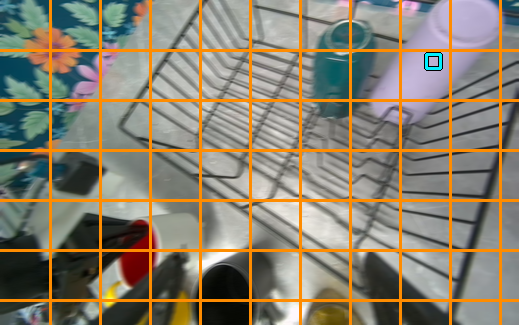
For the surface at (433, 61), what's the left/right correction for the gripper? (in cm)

The TCP must translate sideways to align with the surface at (433, 61), by 17.2 cm to the right.

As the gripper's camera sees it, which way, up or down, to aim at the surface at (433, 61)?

In this camera frame, the fingers aim at the surface at (433, 61) once they move up.

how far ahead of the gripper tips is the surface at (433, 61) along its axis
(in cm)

Projected onto the approach axis, the distance from the fingertips to the surface at (433, 61) comes to 14.9 cm.

